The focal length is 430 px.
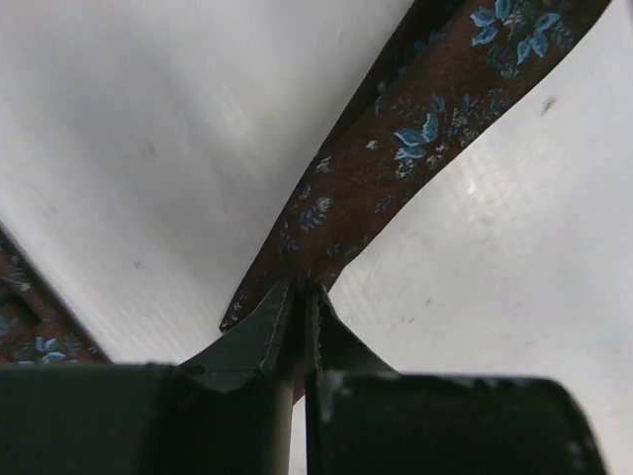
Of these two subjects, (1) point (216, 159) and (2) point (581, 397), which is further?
(2) point (581, 397)

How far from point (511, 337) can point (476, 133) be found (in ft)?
0.32

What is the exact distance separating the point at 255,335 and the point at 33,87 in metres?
0.13

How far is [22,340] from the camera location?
0.18 metres

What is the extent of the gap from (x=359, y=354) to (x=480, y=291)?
0.12 meters

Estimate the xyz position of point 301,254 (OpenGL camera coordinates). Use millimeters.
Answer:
(-6, -6, -159)

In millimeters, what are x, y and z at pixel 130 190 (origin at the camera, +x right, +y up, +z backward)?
(-71, 18, -164)

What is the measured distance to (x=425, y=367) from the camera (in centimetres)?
19.7

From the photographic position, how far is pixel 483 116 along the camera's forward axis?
0.490 feet

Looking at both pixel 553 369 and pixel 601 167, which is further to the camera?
pixel 553 369

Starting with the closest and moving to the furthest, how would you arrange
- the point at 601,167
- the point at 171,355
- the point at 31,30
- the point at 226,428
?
the point at 226,428
the point at 31,30
the point at 601,167
the point at 171,355

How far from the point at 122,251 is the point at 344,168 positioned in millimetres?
96

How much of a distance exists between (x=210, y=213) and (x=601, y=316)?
17.8 centimetres

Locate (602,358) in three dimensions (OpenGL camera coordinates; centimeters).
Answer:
(13.5, -5.7, -19.9)

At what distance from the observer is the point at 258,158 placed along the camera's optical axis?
162 mm

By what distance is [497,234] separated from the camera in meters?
0.18

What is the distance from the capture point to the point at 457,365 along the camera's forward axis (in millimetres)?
197

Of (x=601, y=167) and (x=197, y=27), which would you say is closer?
(x=197, y=27)

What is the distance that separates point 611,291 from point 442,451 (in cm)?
20.0

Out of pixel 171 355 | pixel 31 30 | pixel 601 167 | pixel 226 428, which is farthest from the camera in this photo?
pixel 171 355

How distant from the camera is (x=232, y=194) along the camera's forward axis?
0.545ft

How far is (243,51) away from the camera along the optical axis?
0.15 meters

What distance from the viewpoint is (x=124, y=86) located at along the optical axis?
0.497 ft
